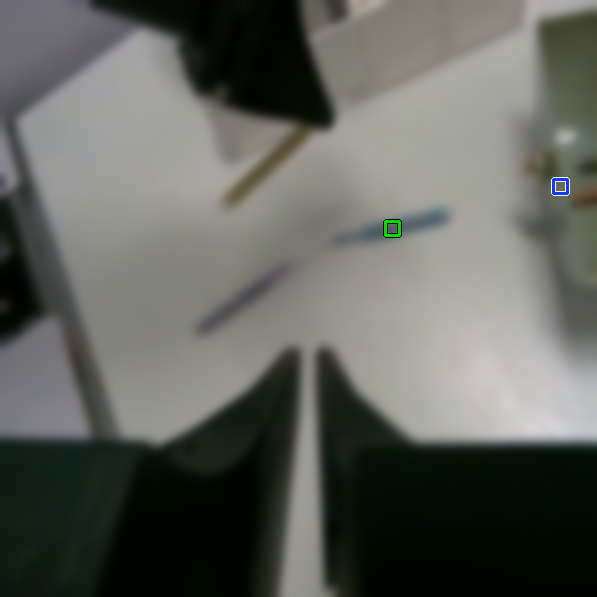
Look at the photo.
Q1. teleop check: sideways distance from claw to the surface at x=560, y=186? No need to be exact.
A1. Right: 6in.

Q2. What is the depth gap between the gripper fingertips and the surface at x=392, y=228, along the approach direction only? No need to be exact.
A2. 10in.

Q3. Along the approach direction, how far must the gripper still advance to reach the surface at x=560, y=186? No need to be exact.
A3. 7in.

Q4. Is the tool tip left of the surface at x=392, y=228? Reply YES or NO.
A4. YES.

